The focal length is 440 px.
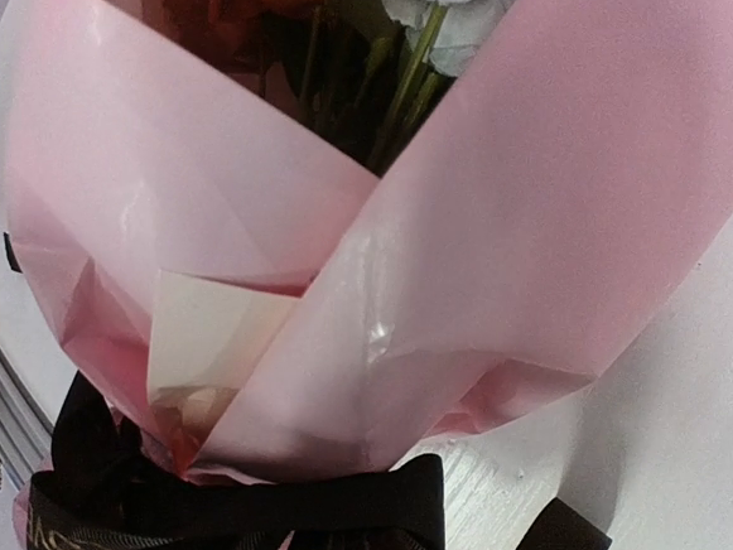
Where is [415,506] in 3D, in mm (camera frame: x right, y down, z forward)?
(10, 44, 75)

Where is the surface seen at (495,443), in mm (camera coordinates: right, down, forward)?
(45, 58, 139)

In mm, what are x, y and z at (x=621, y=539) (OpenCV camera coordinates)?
(94, 96, 120)

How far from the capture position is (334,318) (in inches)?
2.54

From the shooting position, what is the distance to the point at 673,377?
0.117 meters

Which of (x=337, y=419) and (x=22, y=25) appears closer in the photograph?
(x=337, y=419)

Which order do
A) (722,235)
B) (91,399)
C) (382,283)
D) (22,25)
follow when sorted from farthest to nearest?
(22,25) → (722,235) → (91,399) → (382,283)

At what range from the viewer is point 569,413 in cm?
13.0

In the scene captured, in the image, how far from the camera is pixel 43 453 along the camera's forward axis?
233 mm

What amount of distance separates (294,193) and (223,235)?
0.013 m

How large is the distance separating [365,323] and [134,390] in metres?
0.052

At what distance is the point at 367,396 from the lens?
0.073 m

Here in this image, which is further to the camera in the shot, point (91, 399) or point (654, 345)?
point (654, 345)

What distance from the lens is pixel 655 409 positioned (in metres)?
0.119

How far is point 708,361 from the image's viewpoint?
11.2 cm

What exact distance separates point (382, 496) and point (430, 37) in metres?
0.099

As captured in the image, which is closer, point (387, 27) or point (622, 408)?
point (387, 27)

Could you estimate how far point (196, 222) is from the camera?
0.213 feet

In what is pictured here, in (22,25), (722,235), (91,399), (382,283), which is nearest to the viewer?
(382,283)

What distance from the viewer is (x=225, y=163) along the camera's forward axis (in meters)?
0.062

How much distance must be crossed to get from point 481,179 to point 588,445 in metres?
0.114

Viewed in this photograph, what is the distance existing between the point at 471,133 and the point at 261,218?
3.4 centimetres
